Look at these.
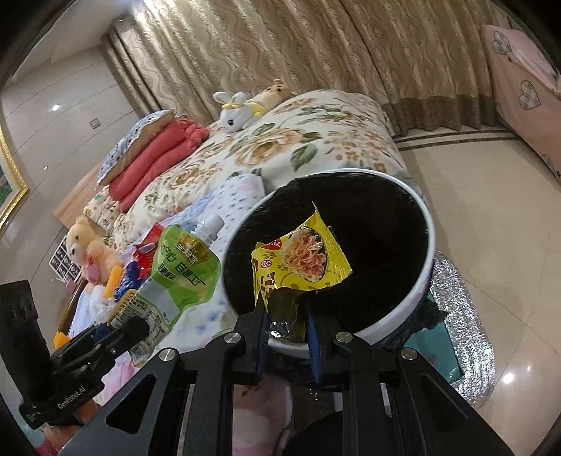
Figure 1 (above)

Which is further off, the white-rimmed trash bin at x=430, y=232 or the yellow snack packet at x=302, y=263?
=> the white-rimmed trash bin
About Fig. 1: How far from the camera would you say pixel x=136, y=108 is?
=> approximately 139.0cm
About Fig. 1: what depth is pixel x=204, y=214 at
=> approximately 41.2cm
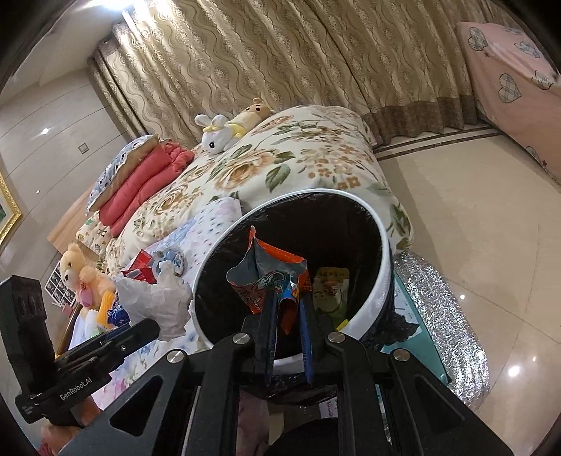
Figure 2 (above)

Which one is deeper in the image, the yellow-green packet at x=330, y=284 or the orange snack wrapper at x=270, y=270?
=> the yellow-green packet
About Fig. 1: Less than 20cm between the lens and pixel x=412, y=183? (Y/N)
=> N
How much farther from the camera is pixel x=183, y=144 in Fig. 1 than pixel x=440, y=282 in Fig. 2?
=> 48.7cm
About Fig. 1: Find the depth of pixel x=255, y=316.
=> approximately 9.4cm
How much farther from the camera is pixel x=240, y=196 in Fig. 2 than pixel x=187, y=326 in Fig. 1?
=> 25.3cm
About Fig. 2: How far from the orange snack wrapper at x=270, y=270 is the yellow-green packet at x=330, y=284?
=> approximately 20.5cm
